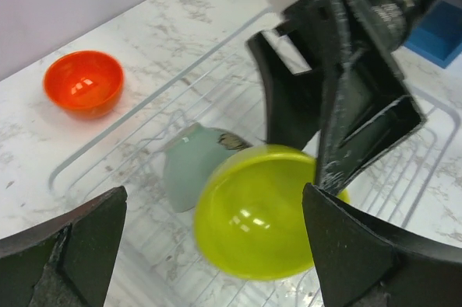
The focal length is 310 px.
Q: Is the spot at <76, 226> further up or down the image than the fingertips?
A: Down
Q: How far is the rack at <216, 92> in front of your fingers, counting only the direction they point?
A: About 330 mm
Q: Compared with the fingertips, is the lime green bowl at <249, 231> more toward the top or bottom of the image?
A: Bottom
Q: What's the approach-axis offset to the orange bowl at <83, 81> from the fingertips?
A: About 302 mm
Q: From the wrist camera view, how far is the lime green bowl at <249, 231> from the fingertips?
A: About 105 mm
